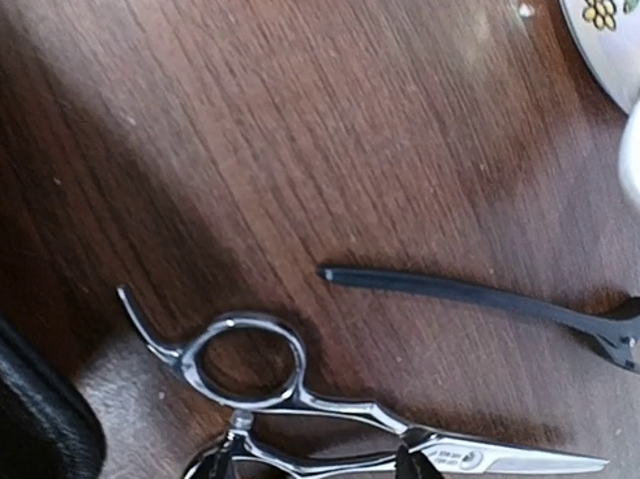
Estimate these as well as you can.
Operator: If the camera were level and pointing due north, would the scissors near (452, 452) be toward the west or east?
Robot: east
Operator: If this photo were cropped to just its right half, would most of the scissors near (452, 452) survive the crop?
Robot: yes
